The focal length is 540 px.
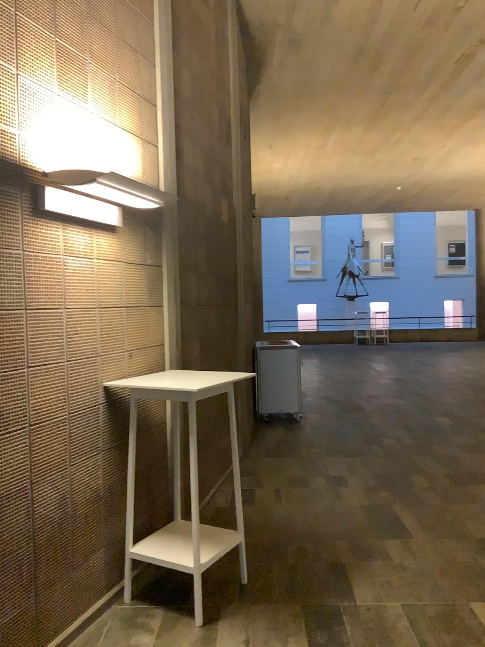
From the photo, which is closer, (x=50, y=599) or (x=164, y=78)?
(x=50, y=599)

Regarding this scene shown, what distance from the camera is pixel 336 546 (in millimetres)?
3404

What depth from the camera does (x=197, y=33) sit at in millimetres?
4266

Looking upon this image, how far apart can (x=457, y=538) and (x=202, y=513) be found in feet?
5.52

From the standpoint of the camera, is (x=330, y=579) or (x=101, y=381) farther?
(x=330, y=579)

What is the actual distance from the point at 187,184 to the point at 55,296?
193cm

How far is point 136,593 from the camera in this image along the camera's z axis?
289 cm

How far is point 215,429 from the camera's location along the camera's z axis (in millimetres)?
4426

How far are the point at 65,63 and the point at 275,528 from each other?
309cm

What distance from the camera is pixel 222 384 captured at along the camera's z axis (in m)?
2.89

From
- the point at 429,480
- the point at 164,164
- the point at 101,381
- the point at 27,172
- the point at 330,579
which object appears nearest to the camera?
the point at 27,172

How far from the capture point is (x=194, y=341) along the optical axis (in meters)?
4.19

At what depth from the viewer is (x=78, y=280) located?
266cm

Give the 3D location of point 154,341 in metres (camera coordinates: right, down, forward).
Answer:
(-0.56, 0.16, 3.42)

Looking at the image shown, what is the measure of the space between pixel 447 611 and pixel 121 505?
5.81 feet

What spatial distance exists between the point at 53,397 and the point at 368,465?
3.40 m

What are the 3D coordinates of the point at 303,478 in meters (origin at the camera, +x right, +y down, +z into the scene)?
(0.54, 1.41, 4.70)

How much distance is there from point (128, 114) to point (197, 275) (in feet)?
4.85

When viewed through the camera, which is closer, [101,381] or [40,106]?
[40,106]

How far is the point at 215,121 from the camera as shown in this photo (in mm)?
4711

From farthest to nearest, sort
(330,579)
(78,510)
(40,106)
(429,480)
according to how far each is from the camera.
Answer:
(429,480), (330,579), (78,510), (40,106)

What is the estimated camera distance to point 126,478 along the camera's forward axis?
9.56 feet

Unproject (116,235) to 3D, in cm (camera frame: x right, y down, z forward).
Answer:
(-69, -45, 297)
